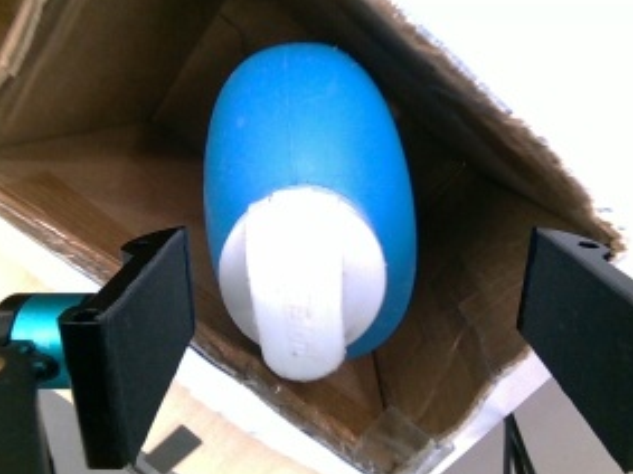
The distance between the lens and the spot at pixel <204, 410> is 13.5 inches.
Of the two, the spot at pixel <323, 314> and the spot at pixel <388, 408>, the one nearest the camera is the spot at pixel <323, 314>.
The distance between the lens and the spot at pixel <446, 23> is 10.3 inches.
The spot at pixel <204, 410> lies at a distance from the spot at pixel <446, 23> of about 11.5 inches.
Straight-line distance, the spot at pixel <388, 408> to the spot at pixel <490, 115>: 4.2 inches.
